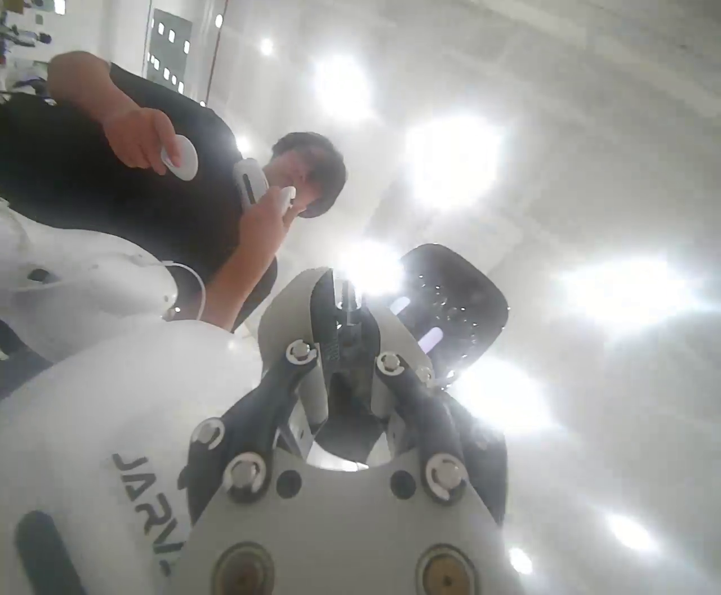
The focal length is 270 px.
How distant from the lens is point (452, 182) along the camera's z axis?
417.7cm

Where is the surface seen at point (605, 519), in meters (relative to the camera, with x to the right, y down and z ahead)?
(2.894, 2.520, 2.709)

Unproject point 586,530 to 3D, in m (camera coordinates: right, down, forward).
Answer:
(2.770, 2.727, 2.819)

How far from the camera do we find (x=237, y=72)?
18.760 feet

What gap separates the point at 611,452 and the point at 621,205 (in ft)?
9.096

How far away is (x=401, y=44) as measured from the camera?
404.1 centimetres

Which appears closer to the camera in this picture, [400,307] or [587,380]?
[400,307]

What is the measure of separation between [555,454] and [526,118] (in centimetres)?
425.3

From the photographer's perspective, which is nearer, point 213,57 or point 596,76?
point 596,76

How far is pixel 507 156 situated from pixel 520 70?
1.015 metres

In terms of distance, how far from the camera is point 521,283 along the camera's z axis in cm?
373.9

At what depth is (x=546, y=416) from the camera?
131.47 inches

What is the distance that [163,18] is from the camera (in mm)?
4919

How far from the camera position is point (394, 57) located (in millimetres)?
4179

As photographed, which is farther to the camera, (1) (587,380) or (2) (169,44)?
(2) (169,44)

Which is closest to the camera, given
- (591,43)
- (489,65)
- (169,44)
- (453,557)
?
(453,557)

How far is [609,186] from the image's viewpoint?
9.366 feet

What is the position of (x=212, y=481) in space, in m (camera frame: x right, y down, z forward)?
(-0.033, 0.043, 0.061)

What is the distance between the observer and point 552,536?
303.3 centimetres

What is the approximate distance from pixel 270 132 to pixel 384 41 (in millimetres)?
2749

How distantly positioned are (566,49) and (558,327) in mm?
3249

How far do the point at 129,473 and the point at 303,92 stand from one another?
6.522 m

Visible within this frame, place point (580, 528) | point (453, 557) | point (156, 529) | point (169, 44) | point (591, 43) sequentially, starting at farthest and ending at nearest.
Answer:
point (169, 44)
point (580, 528)
point (591, 43)
point (156, 529)
point (453, 557)
